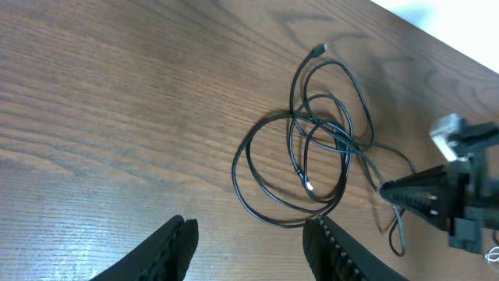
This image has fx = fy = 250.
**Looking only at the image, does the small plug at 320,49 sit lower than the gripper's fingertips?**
no

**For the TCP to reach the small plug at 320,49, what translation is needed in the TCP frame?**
105 mm to the right / 27 mm up / 337 mm forward

